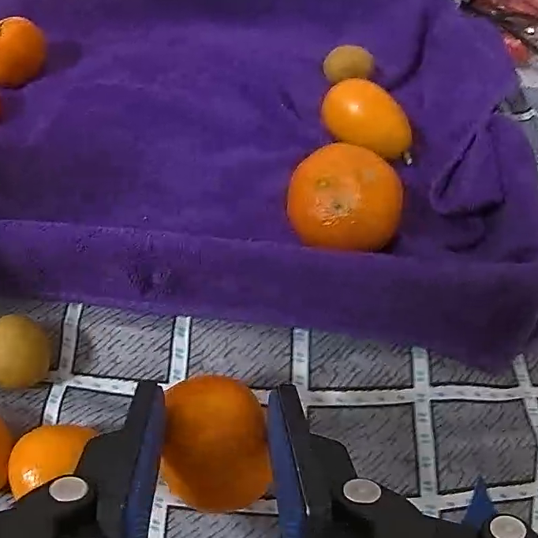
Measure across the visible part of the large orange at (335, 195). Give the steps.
True size ≈ 4.0 cm
Endpoints: (288, 191), (401, 202)
Size in pixels = √((401 - 288)² + (202 - 191)²) = 114 px
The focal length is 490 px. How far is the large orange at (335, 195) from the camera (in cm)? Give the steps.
Distance from the camera = focal length × true size / size in pixels = 490 × 4.0 / 114 = 17.2 cm
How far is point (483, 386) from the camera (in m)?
0.149
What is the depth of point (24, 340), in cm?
15.4
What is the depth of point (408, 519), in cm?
6.8
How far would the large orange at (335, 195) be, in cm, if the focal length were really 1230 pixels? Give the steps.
Distance from the camera = focal length × true size / size in pixels = 1230 × 4.0 / 114 = 43.2 cm
